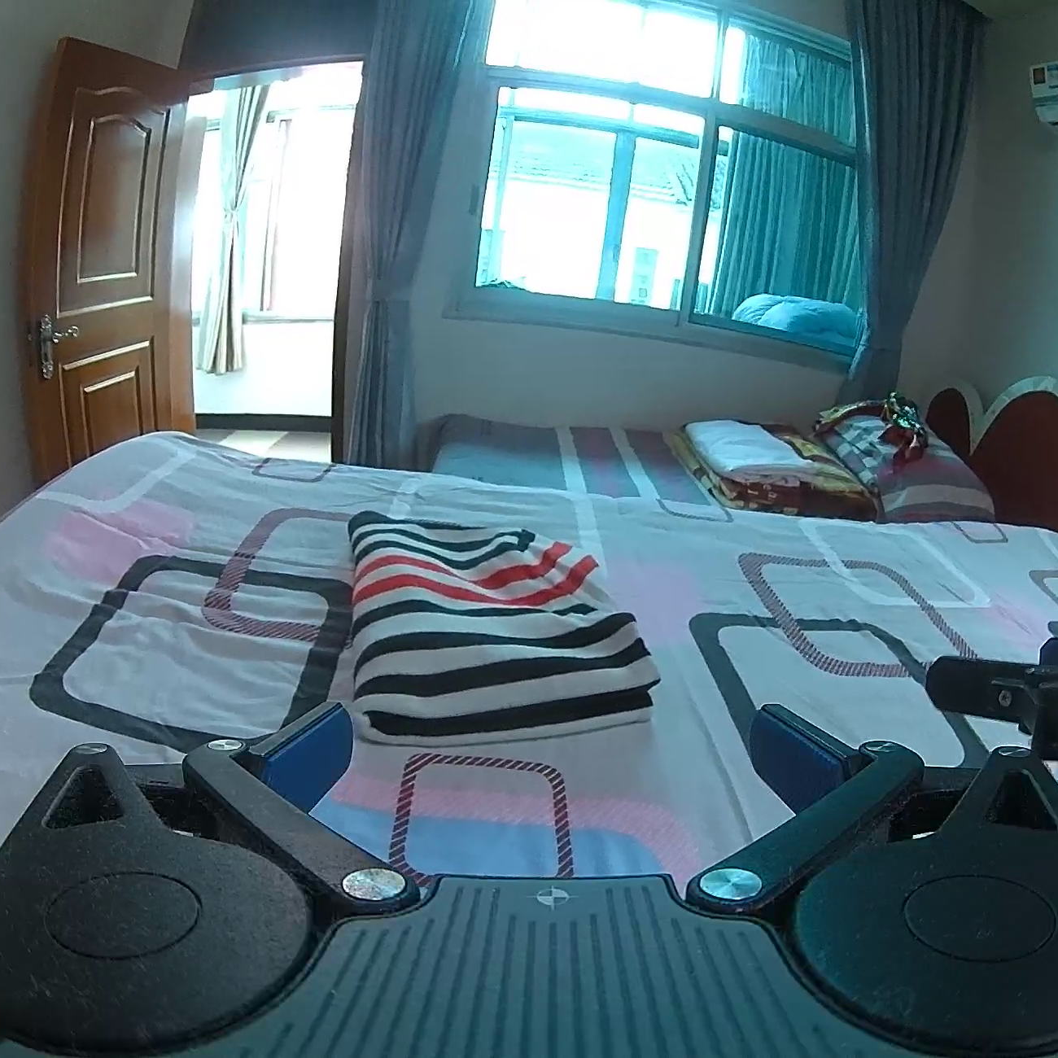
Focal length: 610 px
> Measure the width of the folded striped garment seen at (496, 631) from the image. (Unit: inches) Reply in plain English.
The real-world width of the folded striped garment seen at (496, 631) is close to 8.7 inches.
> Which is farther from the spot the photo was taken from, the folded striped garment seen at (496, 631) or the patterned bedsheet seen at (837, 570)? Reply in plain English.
Comparing the folded striped garment seen at (496, 631) with the patterned bedsheet seen at (837, 570), the object at greater depth is the patterned bedsheet.
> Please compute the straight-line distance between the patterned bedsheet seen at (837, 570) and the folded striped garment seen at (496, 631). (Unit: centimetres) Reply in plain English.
The straight-line distance between the patterned bedsheet seen at (837, 570) and the folded striped garment seen at (496, 631) is 50.5 centimetres.
